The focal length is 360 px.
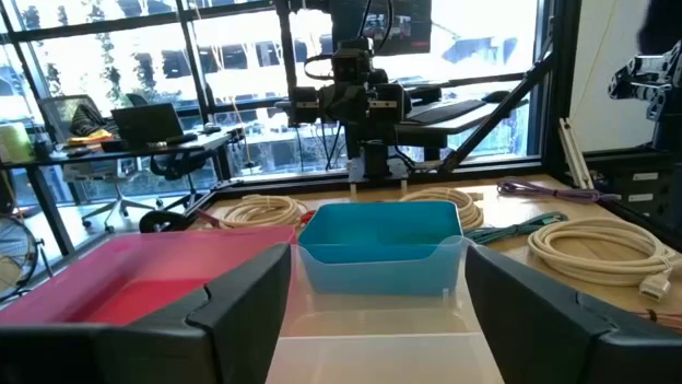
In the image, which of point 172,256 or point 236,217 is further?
point 236,217

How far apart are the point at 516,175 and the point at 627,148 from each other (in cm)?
26.5

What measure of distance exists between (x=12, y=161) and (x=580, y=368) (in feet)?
9.145

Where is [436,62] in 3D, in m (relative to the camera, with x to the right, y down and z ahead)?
(0.903, -1.217, 3.340)

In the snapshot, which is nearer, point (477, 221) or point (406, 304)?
point (406, 304)

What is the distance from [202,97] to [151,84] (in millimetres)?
481

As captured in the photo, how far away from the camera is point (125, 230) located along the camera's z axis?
3.001 metres

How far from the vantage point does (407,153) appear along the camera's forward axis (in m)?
1.085

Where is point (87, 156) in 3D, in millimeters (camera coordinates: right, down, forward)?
(-1410, -195, 1972)

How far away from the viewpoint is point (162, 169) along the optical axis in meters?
3.030

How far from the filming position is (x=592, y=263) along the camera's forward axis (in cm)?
37.8

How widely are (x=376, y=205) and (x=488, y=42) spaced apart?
339.2 cm

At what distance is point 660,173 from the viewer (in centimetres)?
70.8

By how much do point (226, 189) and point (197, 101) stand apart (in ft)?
9.611

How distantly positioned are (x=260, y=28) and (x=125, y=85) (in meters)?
1.391

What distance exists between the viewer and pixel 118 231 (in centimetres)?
300.0

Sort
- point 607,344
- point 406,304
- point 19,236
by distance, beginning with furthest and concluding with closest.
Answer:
point 19,236 > point 406,304 > point 607,344

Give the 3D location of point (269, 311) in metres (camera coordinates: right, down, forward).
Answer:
(-0.017, 0.029, 0.085)

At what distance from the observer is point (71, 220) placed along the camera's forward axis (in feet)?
10.759

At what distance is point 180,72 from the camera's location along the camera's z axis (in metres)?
3.308

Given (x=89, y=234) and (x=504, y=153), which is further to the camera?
(x=89, y=234)

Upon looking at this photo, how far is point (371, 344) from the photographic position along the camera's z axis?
0.227m

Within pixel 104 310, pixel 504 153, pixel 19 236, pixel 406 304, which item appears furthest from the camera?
pixel 19 236
